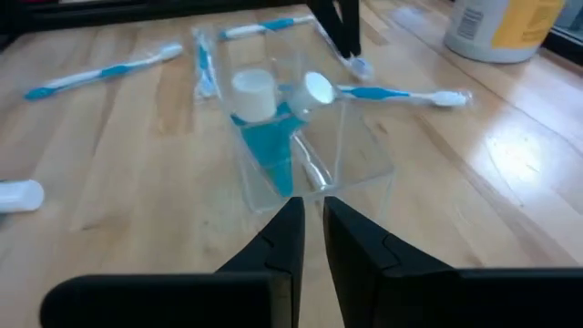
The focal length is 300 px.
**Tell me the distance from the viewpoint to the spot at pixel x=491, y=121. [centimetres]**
27.9 centimetres

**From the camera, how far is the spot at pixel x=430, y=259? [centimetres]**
6.2 centimetres

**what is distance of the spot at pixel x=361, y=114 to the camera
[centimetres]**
29.3 centimetres

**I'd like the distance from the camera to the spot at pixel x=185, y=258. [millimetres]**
189 millimetres

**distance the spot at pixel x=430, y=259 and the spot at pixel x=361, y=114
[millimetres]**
243 millimetres

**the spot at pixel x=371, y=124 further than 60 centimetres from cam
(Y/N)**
N

